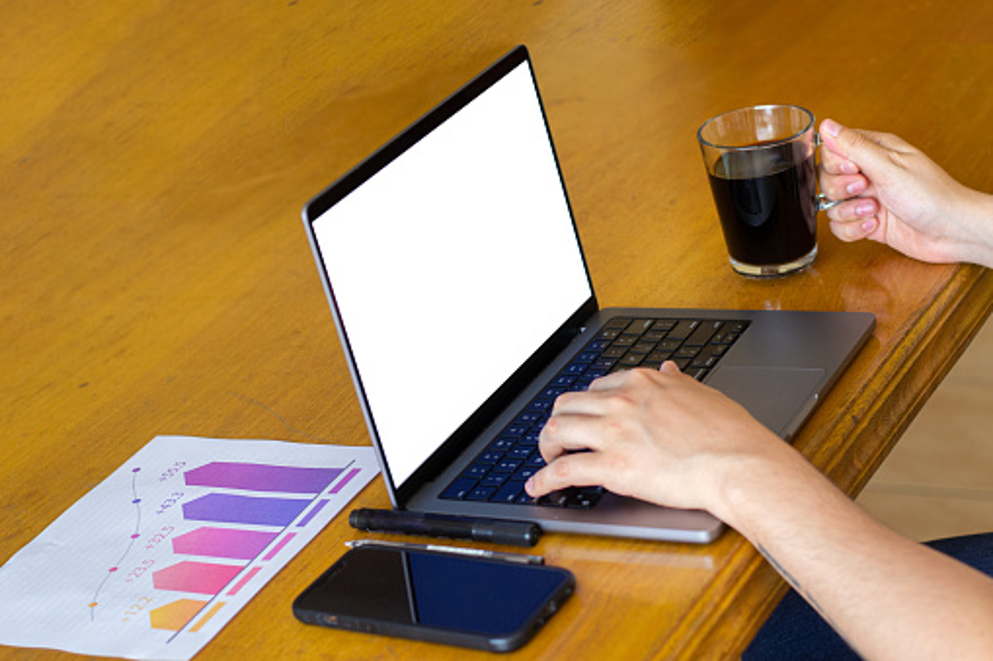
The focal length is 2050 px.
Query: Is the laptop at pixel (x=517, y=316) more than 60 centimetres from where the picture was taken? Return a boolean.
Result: true
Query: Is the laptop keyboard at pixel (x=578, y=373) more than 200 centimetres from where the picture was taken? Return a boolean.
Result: false
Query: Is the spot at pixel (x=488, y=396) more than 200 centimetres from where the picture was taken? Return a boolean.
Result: false
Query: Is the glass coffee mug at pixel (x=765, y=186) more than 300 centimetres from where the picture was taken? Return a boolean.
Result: false
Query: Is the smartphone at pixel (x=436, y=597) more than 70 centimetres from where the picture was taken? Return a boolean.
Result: true
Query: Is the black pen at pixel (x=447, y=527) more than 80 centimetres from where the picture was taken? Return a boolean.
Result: true
